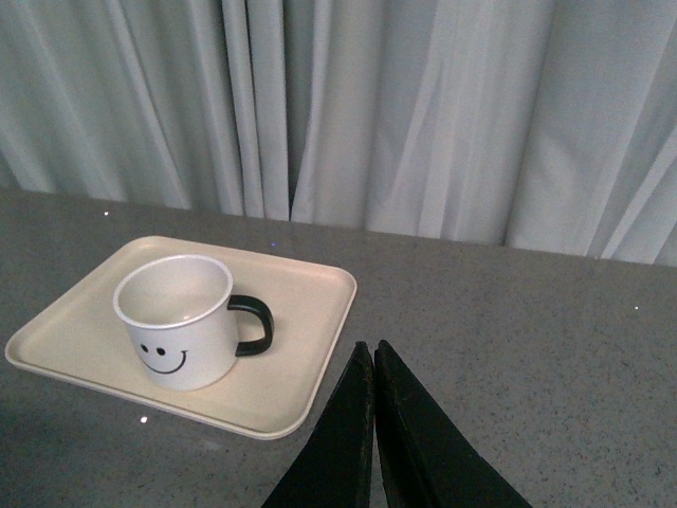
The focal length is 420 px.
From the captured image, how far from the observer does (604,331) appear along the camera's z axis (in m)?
0.424

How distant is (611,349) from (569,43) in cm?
29.6

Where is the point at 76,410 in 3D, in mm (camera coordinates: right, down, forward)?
(-220, 127, 350)

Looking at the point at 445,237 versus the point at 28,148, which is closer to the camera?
the point at 445,237

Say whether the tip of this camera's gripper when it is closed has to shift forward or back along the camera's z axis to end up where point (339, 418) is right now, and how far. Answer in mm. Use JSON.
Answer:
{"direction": "back", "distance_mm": 28}

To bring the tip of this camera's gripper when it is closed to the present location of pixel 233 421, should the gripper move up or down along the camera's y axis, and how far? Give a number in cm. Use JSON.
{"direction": "down", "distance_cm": 10.9}

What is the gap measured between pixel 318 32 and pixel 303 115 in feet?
0.339

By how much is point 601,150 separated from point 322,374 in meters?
0.359

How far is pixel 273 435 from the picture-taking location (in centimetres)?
32.1

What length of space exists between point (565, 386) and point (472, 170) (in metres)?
0.262

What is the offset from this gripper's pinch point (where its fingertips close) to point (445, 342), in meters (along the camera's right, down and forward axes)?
(0.097, 0.059, 0.313)

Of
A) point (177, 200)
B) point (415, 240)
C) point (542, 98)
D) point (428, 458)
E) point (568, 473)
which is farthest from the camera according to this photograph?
point (177, 200)

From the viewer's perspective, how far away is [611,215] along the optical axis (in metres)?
0.475

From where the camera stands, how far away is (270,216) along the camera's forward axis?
0.611 m

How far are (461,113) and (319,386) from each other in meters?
0.323

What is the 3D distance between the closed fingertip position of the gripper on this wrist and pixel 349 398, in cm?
2.4

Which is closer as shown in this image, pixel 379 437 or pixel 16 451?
pixel 379 437

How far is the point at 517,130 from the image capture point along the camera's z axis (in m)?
0.476

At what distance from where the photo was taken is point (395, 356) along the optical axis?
0.093 meters

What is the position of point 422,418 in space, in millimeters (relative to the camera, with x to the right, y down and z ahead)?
(14, 27, 72)

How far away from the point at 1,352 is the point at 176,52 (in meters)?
0.385

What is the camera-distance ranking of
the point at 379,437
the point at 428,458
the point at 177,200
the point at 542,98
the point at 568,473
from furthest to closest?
1. the point at 177,200
2. the point at 542,98
3. the point at 568,473
4. the point at 379,437
5. the point at 428,458

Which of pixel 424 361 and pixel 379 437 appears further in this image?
pixel 424 361

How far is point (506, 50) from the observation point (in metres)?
0.428

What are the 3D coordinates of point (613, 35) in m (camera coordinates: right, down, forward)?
(0.243, -0.198, 0.370)

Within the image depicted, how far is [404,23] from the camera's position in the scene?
41.6 cm

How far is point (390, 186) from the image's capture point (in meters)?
0.531
